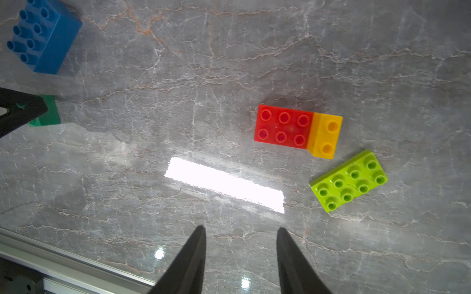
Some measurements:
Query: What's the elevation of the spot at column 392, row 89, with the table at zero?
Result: 0 mm.
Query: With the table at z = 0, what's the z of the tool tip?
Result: 89 mm.
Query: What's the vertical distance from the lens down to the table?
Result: 171 mm.
